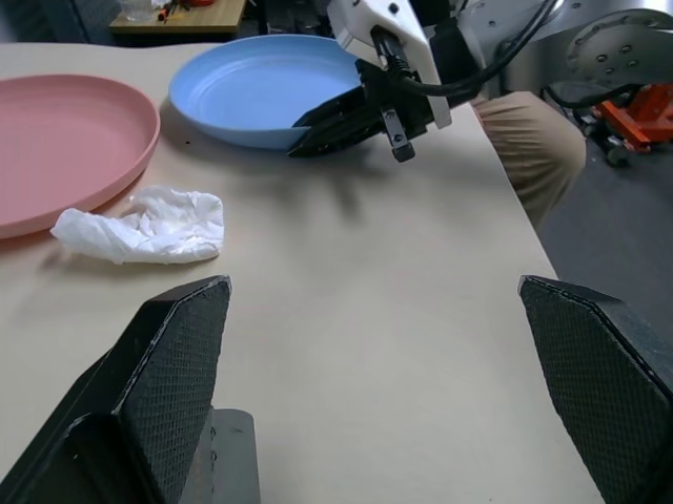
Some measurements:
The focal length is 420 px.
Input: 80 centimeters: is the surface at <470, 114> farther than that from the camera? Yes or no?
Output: No
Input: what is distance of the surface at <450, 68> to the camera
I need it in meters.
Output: Maybe 0.276 meters.
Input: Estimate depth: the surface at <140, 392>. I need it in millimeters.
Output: I'd estimate 60 millimeters.
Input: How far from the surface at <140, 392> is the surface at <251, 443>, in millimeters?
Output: Best guess: 118 millimeters.
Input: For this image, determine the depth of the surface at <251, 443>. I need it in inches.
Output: Close to 6.5 inches.
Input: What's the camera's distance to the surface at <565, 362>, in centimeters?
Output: I'd say 8.3 centimeters.
